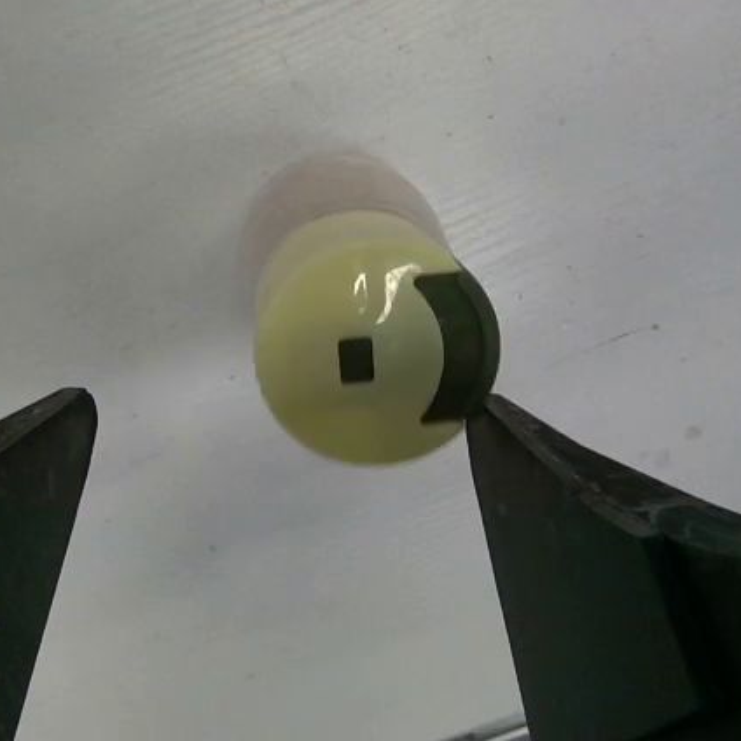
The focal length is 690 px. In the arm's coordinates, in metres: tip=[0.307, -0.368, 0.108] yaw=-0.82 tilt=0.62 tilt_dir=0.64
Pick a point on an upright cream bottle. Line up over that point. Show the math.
Upright cream bottle: pixel (359, 360)
Where the gripper would land: (276, 405)
Offset right in the picture ≈ 0.017 m
Offset up in the picture ≈ 0.011 m
Picture right, in the arm's axes = (cos(yaw), sin(yaw)) = (cos(-0.82), sin(-0.82)) = (0.682, -0.731)
Picture up, in the arm's axes = (-sin(yaw), cos(yaw)) = (0.731, 0.682)
Move = offset right * picture right + offset up * picture up = 0.017 * (0.682, -0.731) + 0.011 * (0.731, 0.682) = (0.020, -0.005) m
Goal = tip + move = (0.307, -0.368) + (0.020, -0.005) = (0.327, -0.373) m
Distance to move = sqrt(0.020^2 + (-0.005)^2) = 0.021 m
Already lined up (within 0.02 m)? 0.021 >= 0.02, so no
